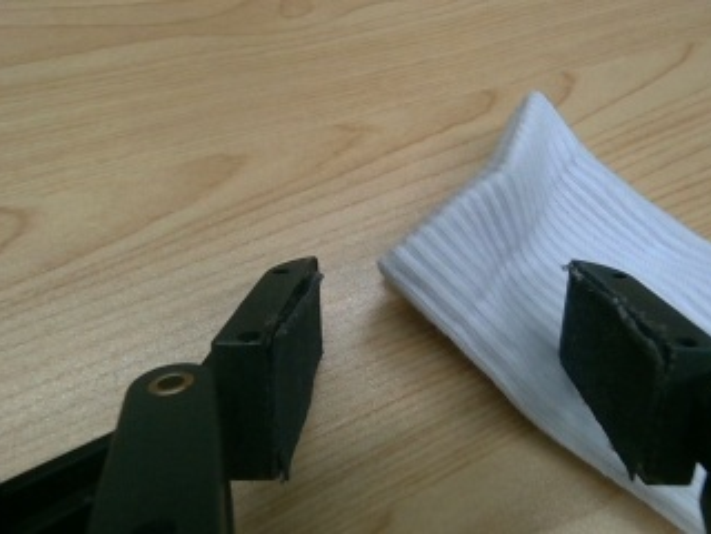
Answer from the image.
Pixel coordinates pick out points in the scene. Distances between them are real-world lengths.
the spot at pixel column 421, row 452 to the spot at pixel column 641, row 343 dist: 5.2 cm.
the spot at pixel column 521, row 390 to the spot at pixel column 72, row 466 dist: 7.7 cm.
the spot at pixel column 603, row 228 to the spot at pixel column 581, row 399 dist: 4.8 cm.
